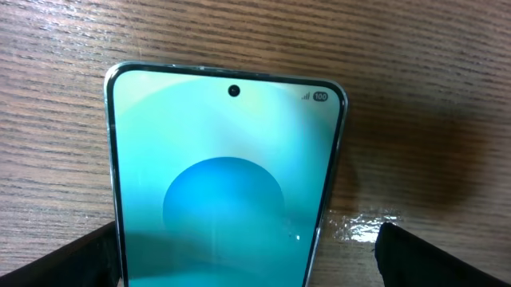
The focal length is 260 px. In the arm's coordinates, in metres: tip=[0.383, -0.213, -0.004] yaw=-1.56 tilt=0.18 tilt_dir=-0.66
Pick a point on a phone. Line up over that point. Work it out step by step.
Phone: at (224, 135)
Where the gripper would land: (253, 235)
Offset right in the picture ≈ -0.010 m
Offset up in the picture ≈ 0.038 m
Picture right, in the arm's axes = (cos(yaw), sin(yaw)) = (cos(-1.56), sin(-1.56)) = (0.011, -1.000)
Picture up, in the arm's axes = (-sin(yaw), cos(yaw)) = (1.000, 0.011)
Move = offset right × picture right + offset up × picture up = -0.010 × (0.011, -1.000) + 0.038 × (1.000, 0.011) = (0.038, 0.010) m
Goal = tip + move = (0.383, -0.213) + (0.038, 0.010) = (0.421, -0.203) m
Distance to move = √(0.038² + 0.010²) = 0.039 m
Lined up to begin with (within 0.02 m)? 0.039 ≥ 0.02, so no
